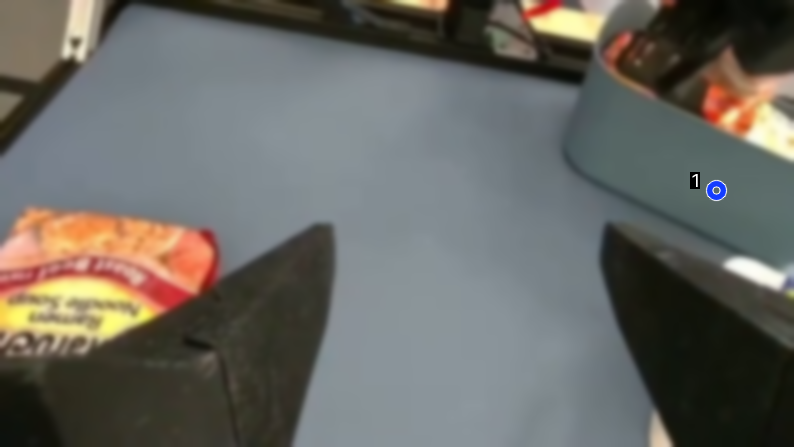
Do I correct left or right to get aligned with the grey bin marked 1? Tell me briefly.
Compared with the jaws, the grey bin marked 1 is off to the right.
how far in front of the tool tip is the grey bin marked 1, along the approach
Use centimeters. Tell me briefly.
The approach-axis offset between the TCP and the grey bin marked 1 is 29.3 cm.
